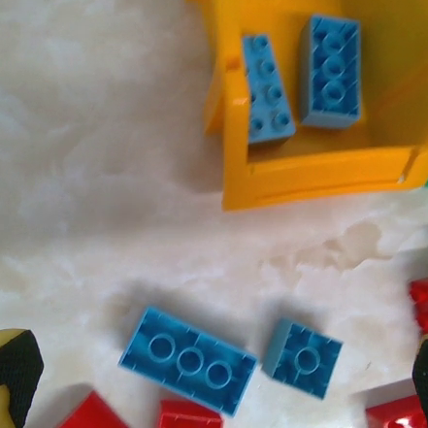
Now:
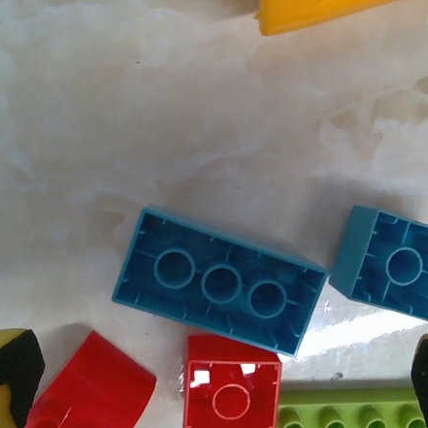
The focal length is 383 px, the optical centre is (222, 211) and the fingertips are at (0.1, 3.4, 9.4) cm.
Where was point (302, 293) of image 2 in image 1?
[241, 373]
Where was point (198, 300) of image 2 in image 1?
[173, 371]
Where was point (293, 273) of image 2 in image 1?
[237, 358]
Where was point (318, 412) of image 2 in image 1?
out of view
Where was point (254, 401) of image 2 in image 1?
out of view
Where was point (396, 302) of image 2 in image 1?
[303, 385]
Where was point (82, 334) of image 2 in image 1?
[85, 392]
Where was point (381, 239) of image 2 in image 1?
[296, 341]
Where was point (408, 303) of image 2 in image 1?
[310, 387]
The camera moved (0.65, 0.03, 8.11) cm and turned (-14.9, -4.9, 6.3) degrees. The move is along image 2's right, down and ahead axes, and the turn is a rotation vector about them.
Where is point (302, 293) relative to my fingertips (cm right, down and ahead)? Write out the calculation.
Match in image 1: (241, 373)
Lens distortion: small
With the camera's turn undone = (241, 373) rotated by (14.9, 4.9, -6.3) degrees = (283, 262)
Shift in y = 262 - 293 = -31 px
Pixels from centre = 262 - 211 = 51 px
Depth = (focal length * move down - pixels from centre * move ahead) / shift = (383 * 0.03 - 51 * 8.11) / (-31) = (11.49 - 413.61) / (-31) = -402.12 / (-31) = 13.0 cm
Right of the camera = (x - centre x) * depth / focal length = (302 - 222) * 13.0 / 383 = 2.7 cm
Down from the camera = (y - centre y) * depth / focal length = (293 - 211) * 13.0 / 383 = 2.8 cm
From the fingertips = (right, down, depth) - fingertips = (2.7, 2.8, 13.0) - (0.1, 3.4, 9.4) = (2.6, -0.6, 3.6) cm
Would closing now pinch that exact spot? no
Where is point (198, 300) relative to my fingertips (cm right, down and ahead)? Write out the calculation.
Match in image 1: (173, 371)
Lens distortion: small
With the camera's turn undone = (173, 371) rotated by (14.9, 4.9, -6.3) degrees = (220, 265)
Shift in y = 265 - 300 = -35 px
Pixels from centre = 265 - 211 = 54 px
Depth = (focal length * move down - pixels from centre * move ahead) / shift = (383 * 0.03 - 54 * 8.11) / (-35) = (11.49 - 437.94) / (-35) = -426.45 / (-35) = 12.2 cm
Right of the camera = (x - centre x) * depth / focal length = (198 - 222) * 12.2 / 383 = -0.8 cm
Down from the camera = (y - centre y) * depth / focal length = (300 - 211) * 12.2 / 383 = 2.8 cm
From the fingertips = (right, down, depth) - fingertips = (-0.8, 2.8, 12.2) - (0.1, 3.4, 9.4) = (-0.9, -0.6, 2.8) cm
Would closing now pinch that exact spot? no
